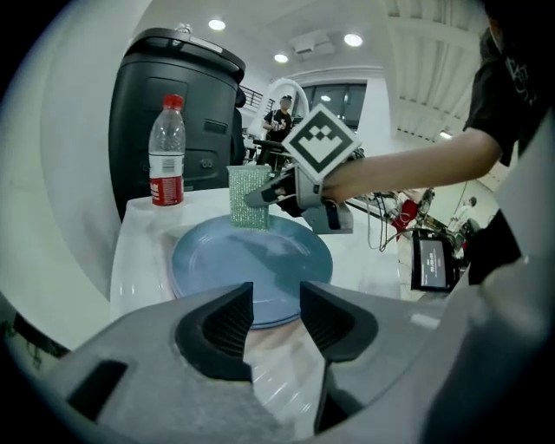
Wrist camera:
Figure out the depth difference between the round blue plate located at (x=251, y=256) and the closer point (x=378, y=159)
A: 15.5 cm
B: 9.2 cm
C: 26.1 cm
B
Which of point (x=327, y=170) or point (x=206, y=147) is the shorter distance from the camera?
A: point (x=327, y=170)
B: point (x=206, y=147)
A
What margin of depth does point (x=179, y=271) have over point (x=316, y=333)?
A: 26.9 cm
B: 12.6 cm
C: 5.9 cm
C
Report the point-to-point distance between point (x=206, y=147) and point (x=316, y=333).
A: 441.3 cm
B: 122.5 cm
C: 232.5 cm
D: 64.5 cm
D
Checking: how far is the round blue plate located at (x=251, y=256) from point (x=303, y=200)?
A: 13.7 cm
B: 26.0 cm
A
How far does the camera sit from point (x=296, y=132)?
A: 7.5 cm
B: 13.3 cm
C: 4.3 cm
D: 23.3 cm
B
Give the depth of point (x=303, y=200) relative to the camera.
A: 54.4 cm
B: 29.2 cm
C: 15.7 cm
C
